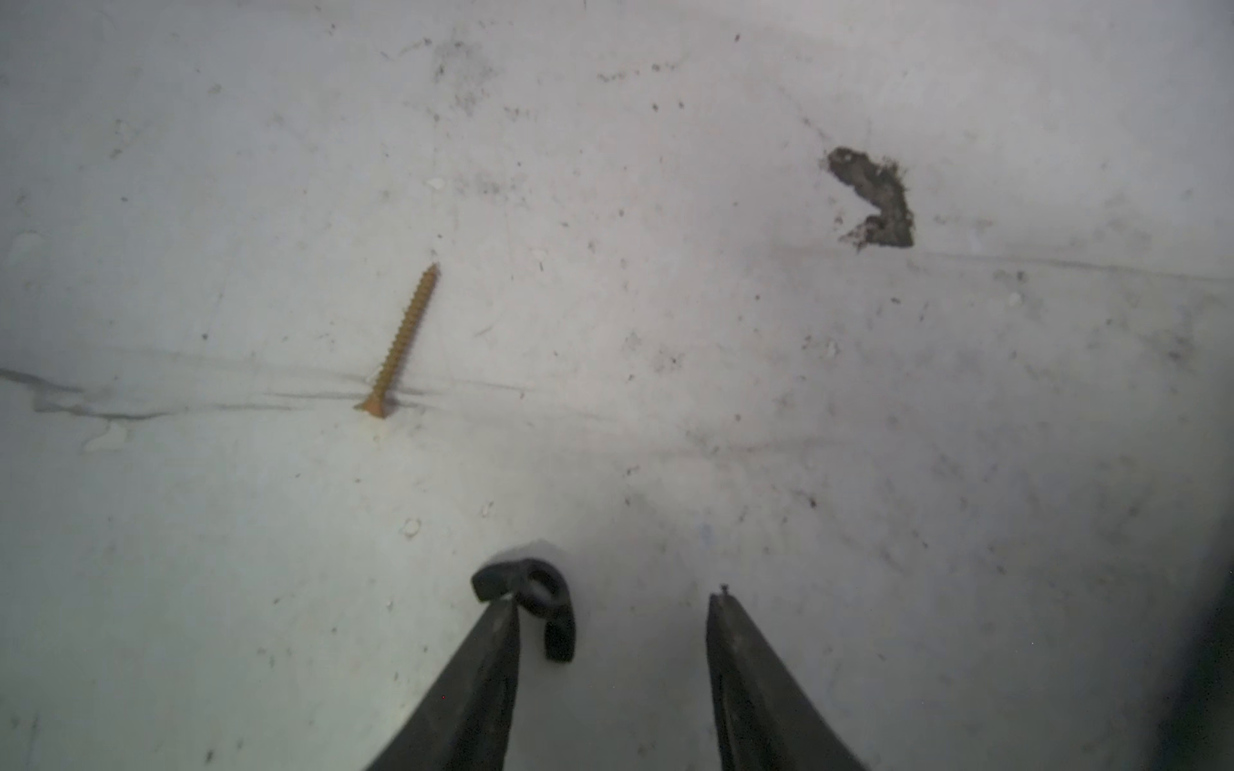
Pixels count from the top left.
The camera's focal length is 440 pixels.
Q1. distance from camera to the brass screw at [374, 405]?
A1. From the viewpoint of this photo, the brass screw at [374, 405] is 10.4cm away.

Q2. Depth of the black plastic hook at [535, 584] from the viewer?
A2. The distance between the camera and the black plastic hook at [535, 584] comes out to 10.0cm.

